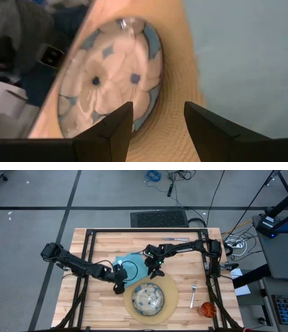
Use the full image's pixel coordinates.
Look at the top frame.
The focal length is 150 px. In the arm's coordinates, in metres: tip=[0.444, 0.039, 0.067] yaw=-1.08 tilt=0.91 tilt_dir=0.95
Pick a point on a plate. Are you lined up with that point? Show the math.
Plate: at (108, 81)
Spot straight below the gripper: (184, 119)
Error right in the picture: about -0.113 m
Error up in the picture: about 0.069 m
Picture right, in the arm's axes = (cos(yaw), sin(yaw)) = (cos(-1.08), sin(-1.08)) = (0.471, -0.882)
Picture up, in the arm's axes = (-sin(yaw), cos(yaw)) = (0.882, 0.471)
Move = error right * picture right + error up * picture up = -0.113 * (0.471, -0.882) + 0.069 * (0.882, 0.471) = (0.008, 0.132) m
Target = tip + move = (0.444, 0.039) + (0.008, 0.132) = (0.452, 0.171) m
Length of the move = sqrt(0.008^2 + 0.132^2) = 0.132 m
Lined up (within 0.02 m)? 0.132 >= 0.02, so no
